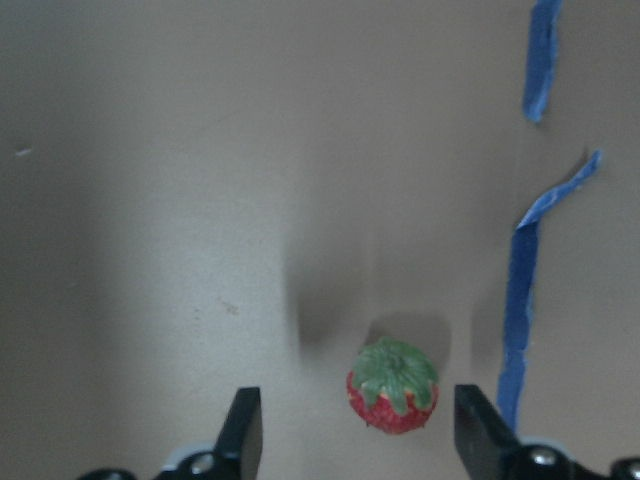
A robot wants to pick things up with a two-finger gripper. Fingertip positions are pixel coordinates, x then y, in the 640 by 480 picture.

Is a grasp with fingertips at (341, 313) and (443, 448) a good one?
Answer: Yes

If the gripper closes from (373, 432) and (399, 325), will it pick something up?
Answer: Yes

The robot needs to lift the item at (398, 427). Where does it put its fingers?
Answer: [[319, 392], [464, 369]]

